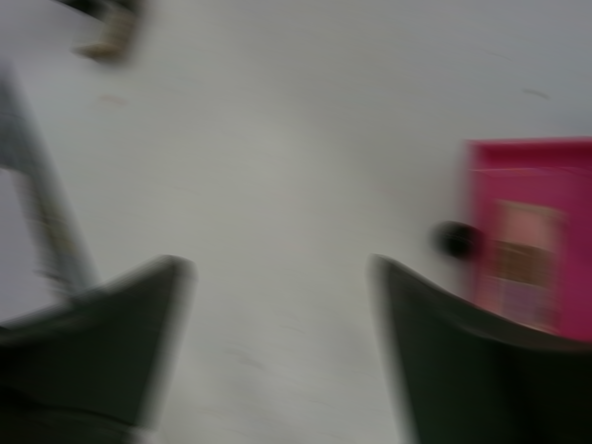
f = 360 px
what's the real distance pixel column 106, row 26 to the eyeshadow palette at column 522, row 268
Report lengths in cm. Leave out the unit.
51.7
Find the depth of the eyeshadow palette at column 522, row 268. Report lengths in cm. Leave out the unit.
29.1
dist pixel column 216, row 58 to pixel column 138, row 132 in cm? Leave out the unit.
12.8
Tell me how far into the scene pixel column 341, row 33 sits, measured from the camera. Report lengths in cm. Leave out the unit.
41.3
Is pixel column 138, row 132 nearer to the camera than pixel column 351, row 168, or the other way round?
pixel column 351, row 168
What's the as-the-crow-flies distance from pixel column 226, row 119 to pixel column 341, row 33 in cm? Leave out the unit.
16.5
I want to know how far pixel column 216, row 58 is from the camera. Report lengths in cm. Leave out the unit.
43.4
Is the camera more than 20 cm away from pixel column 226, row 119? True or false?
true
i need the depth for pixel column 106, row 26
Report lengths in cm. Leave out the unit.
43.3
